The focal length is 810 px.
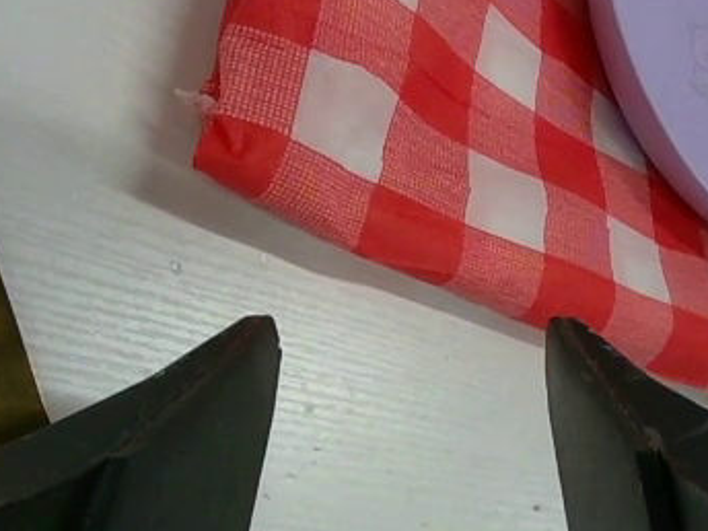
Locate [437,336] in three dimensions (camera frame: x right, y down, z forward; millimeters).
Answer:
(26, 22, 245)

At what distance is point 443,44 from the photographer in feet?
0.789

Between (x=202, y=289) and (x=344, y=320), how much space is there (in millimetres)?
42

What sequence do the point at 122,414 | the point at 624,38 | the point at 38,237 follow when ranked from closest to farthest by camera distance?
the point at 122,414, the point at 38,237, the point at 624,38

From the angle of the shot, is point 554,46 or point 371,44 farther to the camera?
point 554,46

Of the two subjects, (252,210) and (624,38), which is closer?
(252,210)

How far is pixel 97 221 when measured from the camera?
0.654 feet

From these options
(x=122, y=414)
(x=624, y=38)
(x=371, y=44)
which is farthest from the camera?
(x=624, y=38)

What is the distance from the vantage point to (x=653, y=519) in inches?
3.02

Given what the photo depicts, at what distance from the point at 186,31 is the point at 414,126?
0.067 m

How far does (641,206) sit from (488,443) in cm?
11.2

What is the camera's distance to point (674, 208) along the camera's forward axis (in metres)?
0.308

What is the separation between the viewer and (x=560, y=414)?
0.445 feet

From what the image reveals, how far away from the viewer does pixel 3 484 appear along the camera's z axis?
7.8 centimetres

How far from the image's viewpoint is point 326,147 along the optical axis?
0.668ft

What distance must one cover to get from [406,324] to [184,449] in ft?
0.474

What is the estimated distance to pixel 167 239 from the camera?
0.680ft

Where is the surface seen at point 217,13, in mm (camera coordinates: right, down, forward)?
(-38, -70, 229)

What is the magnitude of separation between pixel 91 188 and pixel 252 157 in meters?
0.040

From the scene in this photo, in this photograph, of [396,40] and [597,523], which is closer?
[597,523]

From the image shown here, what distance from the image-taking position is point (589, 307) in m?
0.254

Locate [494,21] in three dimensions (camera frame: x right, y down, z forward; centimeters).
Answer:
(4.7, -8.1, 26.3)

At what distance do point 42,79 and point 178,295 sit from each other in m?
0.060
